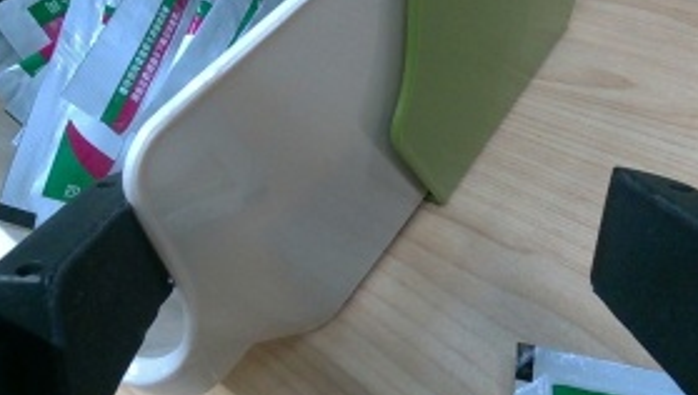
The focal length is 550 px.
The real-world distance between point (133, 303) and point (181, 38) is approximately 4.2 in.
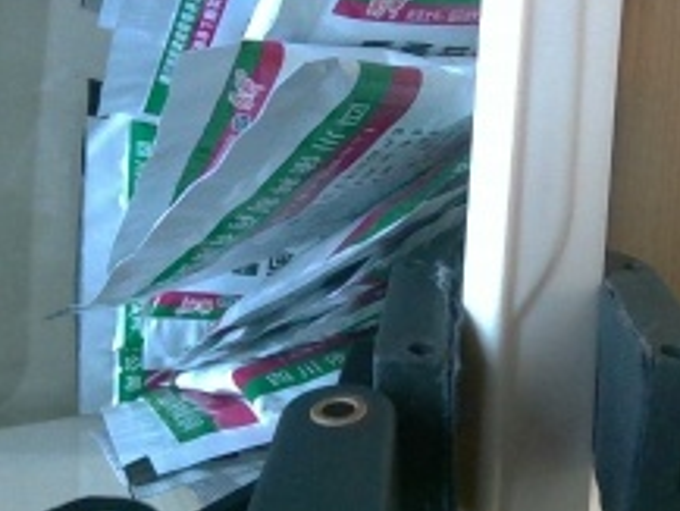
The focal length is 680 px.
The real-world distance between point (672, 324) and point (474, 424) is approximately 1.1 in.
